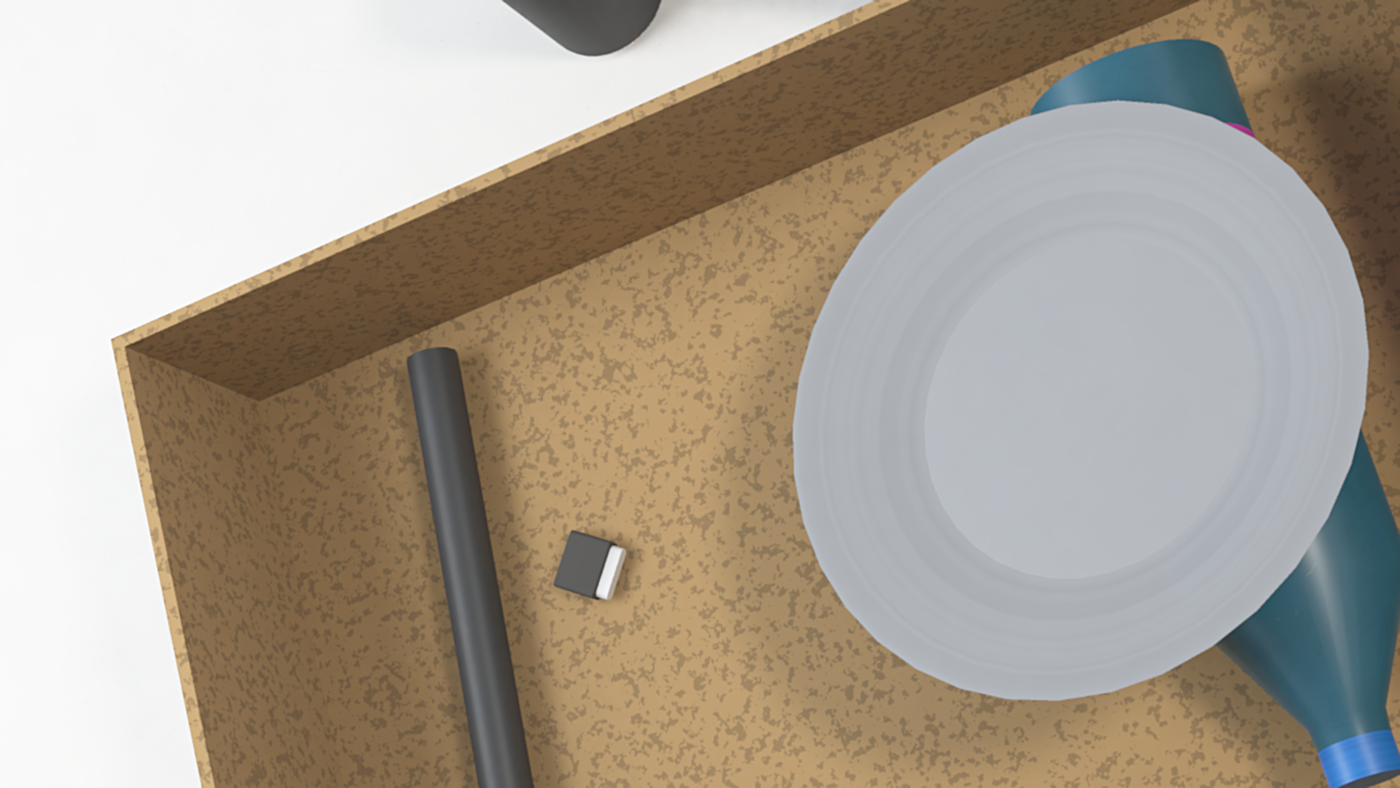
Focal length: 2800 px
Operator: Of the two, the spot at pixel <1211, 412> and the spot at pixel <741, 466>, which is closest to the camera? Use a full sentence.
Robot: Comparing the spot at pixel <1211, 412> with the spot at pixel <741, 466>, the nearer to the camera is the spot at pixel <1211, 412>.
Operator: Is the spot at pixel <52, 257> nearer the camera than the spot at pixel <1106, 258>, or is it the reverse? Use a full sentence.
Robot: Of the spot at pixel <52, 257> and the spot at pixel <1106, 258>, the shallower in depth is the spot at pixel <1106, 258>.
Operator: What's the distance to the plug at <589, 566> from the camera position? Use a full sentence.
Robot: Measured from the camera, the plug at <589, 566> is 1.30 m away.
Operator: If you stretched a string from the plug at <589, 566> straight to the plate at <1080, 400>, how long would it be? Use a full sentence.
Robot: In the real scene, the plug at <589, 566> and the plate at <1080, 400> are separated by 0.27 m, point to point.
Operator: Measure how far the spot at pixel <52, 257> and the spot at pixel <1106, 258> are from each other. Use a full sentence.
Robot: The distance of the spot at pixel <52, 257> from the spot at pixel <1106, 258> is about 0.60 m.
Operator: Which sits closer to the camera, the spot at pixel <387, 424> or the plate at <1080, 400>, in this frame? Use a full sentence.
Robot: Of the spot at pixel <387, 424> and the plate at <1080, 400>, the lower depth value goes to the plate at <1080, 400>.
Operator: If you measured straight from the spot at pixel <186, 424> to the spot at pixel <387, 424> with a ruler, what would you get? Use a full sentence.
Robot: The distance from the spot at pixel <186, 424> to the spot at pixel <387, 424> is 0.10 m.
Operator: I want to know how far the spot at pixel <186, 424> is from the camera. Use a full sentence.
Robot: From the lens, the spot at pixel <186, 424> is about 1.32 m away.
